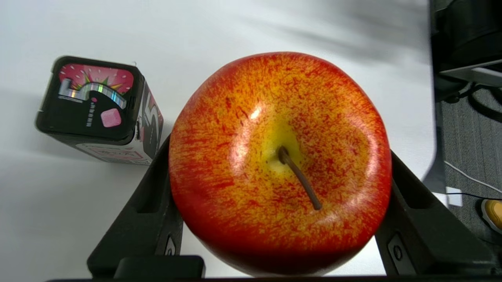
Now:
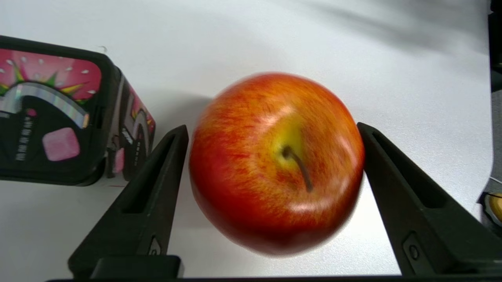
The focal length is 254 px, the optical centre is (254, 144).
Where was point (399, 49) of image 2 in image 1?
[355, 61]
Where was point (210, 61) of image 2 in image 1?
[205, 73]
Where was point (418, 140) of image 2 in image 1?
hidden
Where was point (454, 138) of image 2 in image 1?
[402, 130]
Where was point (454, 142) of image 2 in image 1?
[402, 133]
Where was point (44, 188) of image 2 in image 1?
[82, 167]
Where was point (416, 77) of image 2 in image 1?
[370, 83]
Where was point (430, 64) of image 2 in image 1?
[382, 73]
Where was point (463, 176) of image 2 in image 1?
[410, 160]
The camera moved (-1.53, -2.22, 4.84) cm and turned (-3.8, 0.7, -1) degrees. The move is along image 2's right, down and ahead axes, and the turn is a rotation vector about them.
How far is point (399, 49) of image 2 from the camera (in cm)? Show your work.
Match in image 1: (355, 61)
Lens distortion: small
Corrected for the turn = (355, 61) rotated by (3.8, -0.7, 1) degrees = (355, 44)
Shift in x = 355 - 399 = -44 px
Pixels from centre = 355 - 254 = 101 px
Depth = (focal length * move right - pixels from centre * move ahead) / shift = (254 * (-1.53) - 101 * 4.84) / (-44) = (-388.62 - 488.84) / (-44) = -877.46 / (-44) = 19.9 cm
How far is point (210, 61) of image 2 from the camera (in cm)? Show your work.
Match in image 1: (205, 73)
Lens distortion: small
Corrected for the turn = (205, 73) rotated by (3.8, -0.7, 1) degrees = (202, 53)
Shift in x = 202 - 210 = -8 px, too small to triangulate
Depth ≈ 17.0 cm
